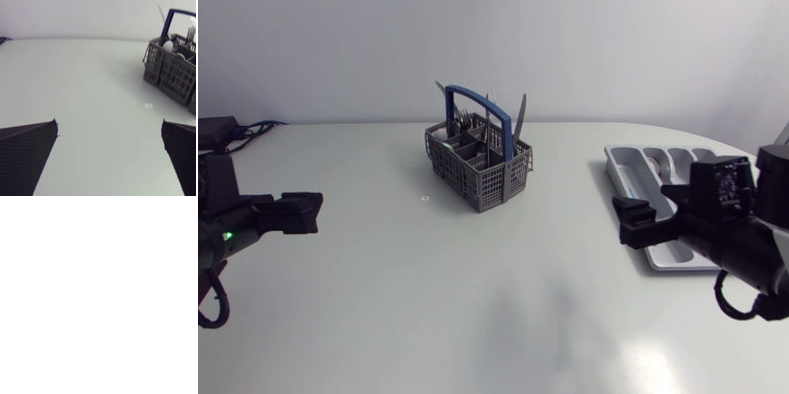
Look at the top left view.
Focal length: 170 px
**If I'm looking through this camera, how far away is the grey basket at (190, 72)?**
roughly 34.0 cm

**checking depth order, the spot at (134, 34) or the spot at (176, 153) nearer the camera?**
the spot at (176, 153)

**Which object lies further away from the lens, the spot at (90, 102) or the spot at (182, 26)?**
the spot at (182, 26)

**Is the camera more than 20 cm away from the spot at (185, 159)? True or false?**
false

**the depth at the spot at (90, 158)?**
roughly 30.4 cm

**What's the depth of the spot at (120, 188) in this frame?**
roughly 26.0 cm

